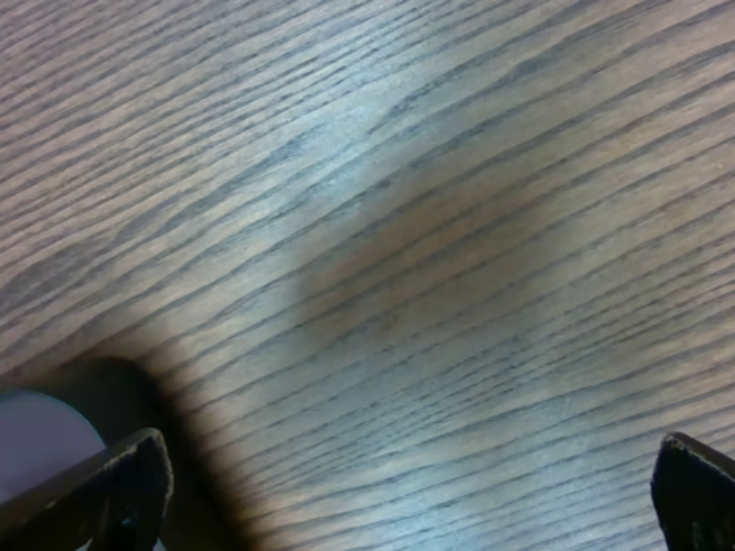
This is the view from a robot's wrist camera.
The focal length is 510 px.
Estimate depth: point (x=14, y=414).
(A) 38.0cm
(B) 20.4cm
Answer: (B)
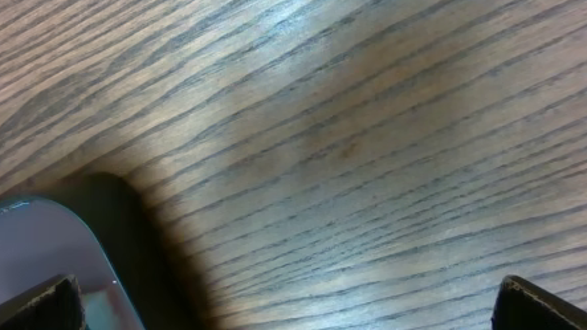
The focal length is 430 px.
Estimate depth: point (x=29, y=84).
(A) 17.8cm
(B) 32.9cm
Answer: (A)
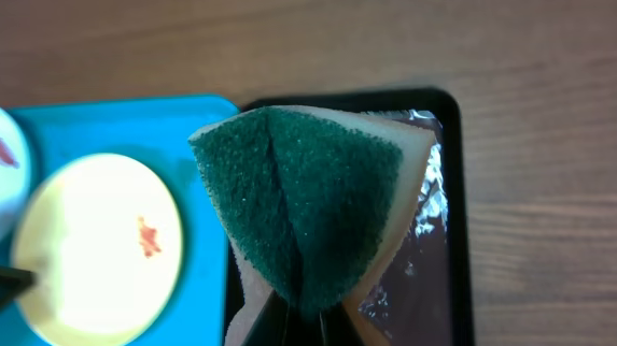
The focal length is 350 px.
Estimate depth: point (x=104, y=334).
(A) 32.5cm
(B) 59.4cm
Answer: (A)
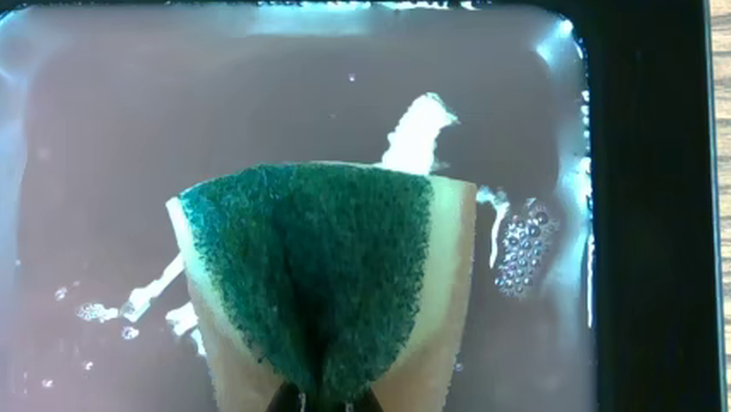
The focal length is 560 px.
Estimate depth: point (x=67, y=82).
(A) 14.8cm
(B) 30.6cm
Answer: (A)
